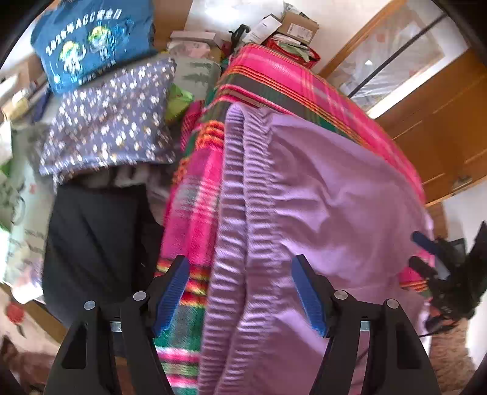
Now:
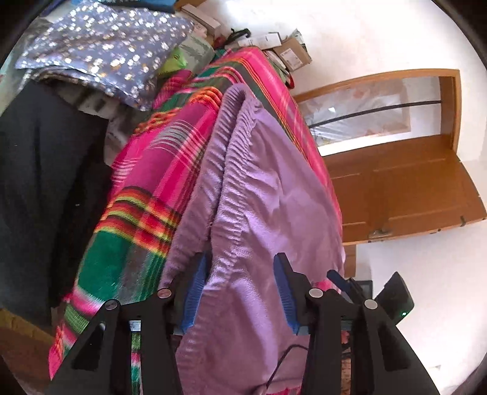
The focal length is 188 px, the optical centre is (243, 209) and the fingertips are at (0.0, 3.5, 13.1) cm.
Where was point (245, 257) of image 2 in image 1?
[290, 286]
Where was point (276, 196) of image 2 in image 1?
[319, 206]
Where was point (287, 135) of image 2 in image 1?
[323, 121]
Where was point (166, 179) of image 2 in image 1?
[189, 242]
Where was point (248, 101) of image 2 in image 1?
[248, 121]
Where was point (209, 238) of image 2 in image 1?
[245, 280]
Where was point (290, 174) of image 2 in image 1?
[336, 169]
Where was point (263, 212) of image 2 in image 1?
[306, 232]
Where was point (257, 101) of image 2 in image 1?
[266, 107]
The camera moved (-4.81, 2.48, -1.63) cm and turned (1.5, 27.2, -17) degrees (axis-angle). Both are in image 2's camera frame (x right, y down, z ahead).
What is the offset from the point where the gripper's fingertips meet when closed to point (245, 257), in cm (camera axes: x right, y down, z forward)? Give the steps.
In image 1: (290, 286)
Lens distortion: small
With the camera's turn undone = (290, 286) rotated by (-1.5, -27.2, 17) degrees = (174, 291)
Parallax in x = 174 - 245 = -71 px
Pixels from centre = 174 - 243 = -69 px
Depth = (focal length × move right - pixels from centre × move ahead) / parallax = (188 × (-4.81) - (-69) × (-1.63)) / (-71) = (-904.28 - 112.47) / (-71) = -1016.75 / (-71) = 14.3 cm
Right of the camera = (x - centre x) × depth / focal length = (245 - 243) × 14.3 / 188 = 0.2 cm
Down from the camera = (y - centre y) × depth / focal length = (257 - 209) × 14.3 / 188 = 3.7 cm
From the fingertips = (right, down, depth) - fingertips = (0.2, 3.7, 14.3) - (0.0, 3.5, 13.1) = (0.2, 0.2, 1.2) cm
If I closed now, would that point be between the fingertips? maybe
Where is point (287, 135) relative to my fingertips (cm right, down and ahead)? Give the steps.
In image 1: (323, 121)
Lens distortion: too large to triangulate
Depth by eye ≈ 31.4 cm
Right of the camera ≈ 8.1 cm
Down from the camera ≈ -13.4 cm
From the fingertips = (right, down, depth) - fingertips = (8.1, -13.4, 31.4) - (0.0, 3.5, 13.1) = (8.1, -16.9, 18.3) cm
If I closed now, would that point be between the fingertips? no
